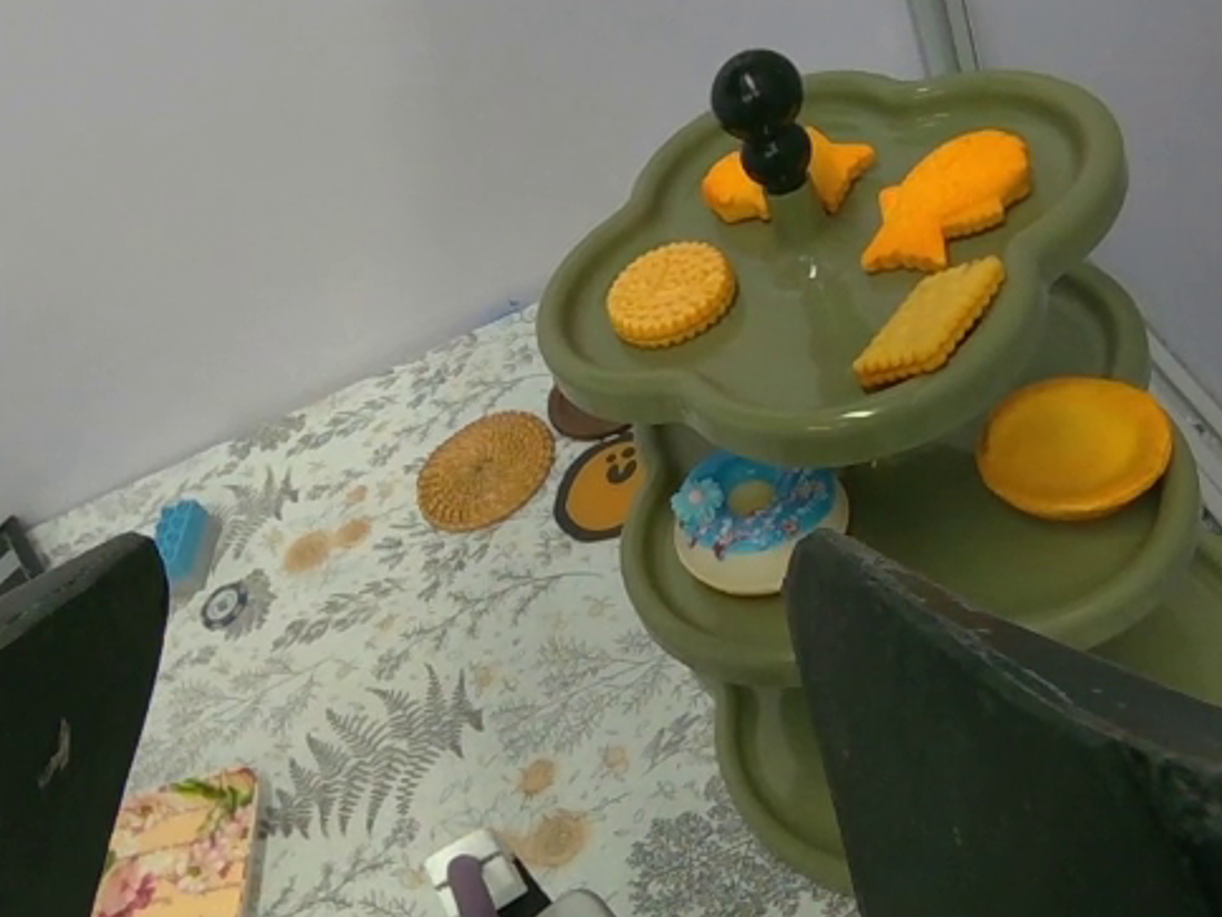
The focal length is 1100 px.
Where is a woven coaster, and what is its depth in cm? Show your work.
Pixel: (488, 471)
Edges: (425, 517), (544, 428)
Span in pixels = sqrt((544 - 425)**2 + (517 - 428)**2) = 149 px
Real span ~ 10.6 cm
Distance = focal length * real span / span in pixels = 1100 * 10.6 / 149 = 78.3 cm
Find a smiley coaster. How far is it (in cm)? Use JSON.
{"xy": [599, 486], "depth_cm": 71.6}
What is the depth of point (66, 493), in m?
1.011
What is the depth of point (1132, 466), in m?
0.378
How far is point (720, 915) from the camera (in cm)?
49.3
